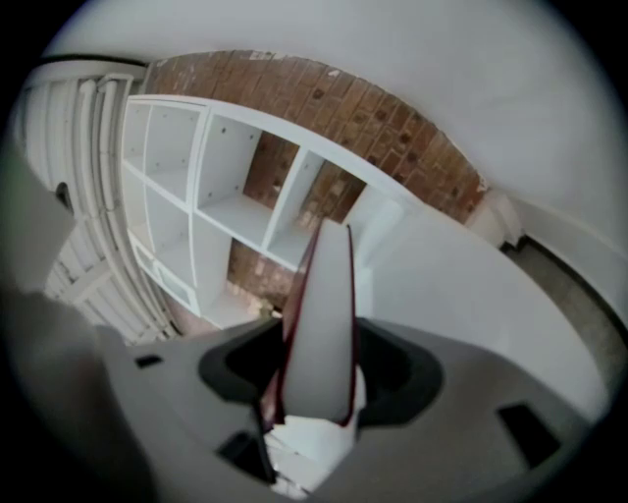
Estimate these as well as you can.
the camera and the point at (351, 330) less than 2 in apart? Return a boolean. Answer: false
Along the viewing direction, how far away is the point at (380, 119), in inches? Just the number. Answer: 14.8
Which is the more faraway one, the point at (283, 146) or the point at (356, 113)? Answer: point at (283, 146)
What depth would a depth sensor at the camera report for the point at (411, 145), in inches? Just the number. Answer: 15.6
